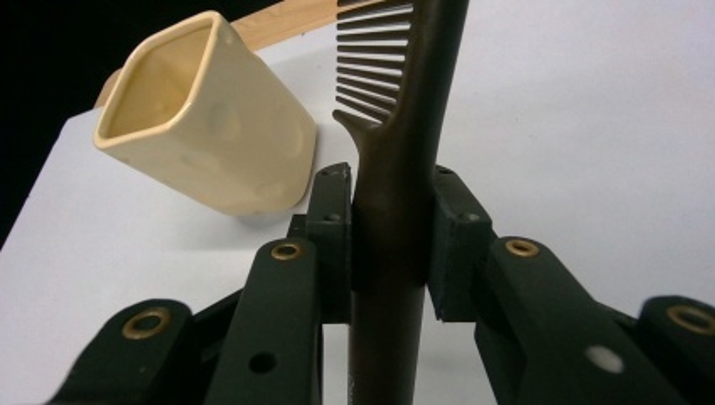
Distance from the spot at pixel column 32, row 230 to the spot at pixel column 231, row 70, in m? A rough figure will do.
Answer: Approximately 0.40 m.
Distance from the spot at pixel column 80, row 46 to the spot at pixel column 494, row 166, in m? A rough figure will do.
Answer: Approximately 1.36 m.
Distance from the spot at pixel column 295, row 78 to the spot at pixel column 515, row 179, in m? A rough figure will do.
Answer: Approximately 0.21 m.
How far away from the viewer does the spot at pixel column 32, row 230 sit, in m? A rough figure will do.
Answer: 0.42 m, roughly.
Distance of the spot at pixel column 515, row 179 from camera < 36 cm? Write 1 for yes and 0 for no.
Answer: 1
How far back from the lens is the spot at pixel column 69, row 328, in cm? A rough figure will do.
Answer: Roughly 32 cm from the viewpoint.
